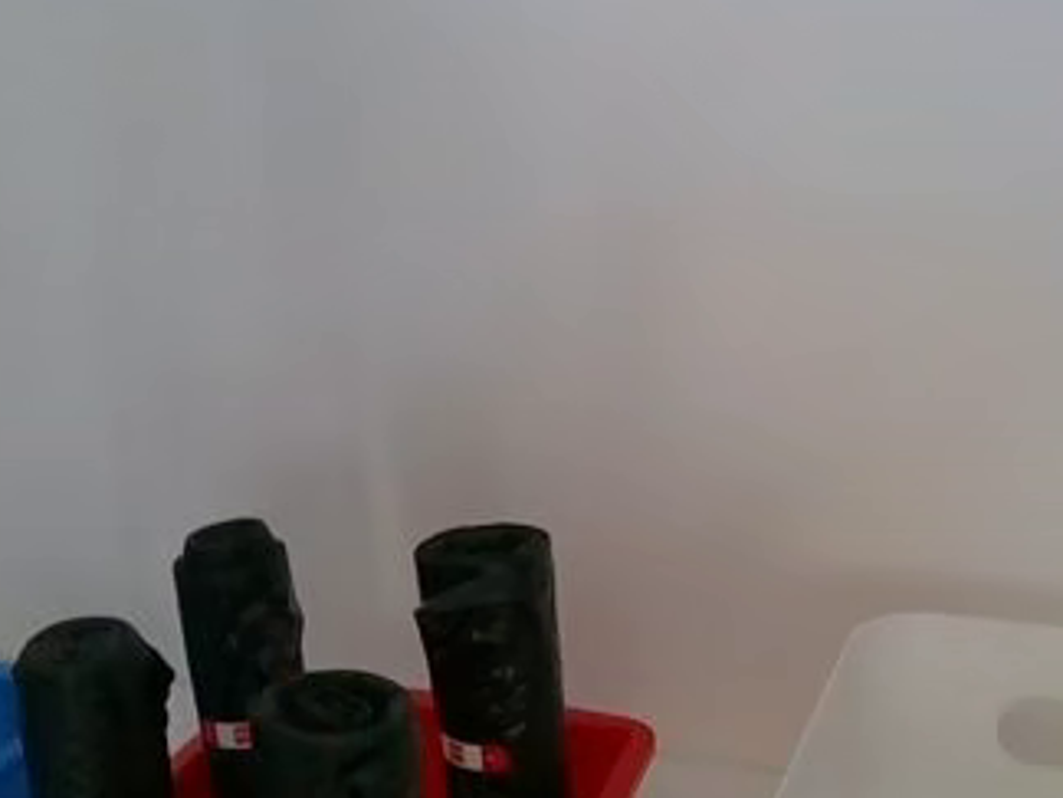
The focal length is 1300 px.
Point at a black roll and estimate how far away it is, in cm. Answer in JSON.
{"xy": [487, 579], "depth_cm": 42.9}
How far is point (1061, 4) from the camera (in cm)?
47.0
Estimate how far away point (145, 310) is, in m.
0.626
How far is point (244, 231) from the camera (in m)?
0.597
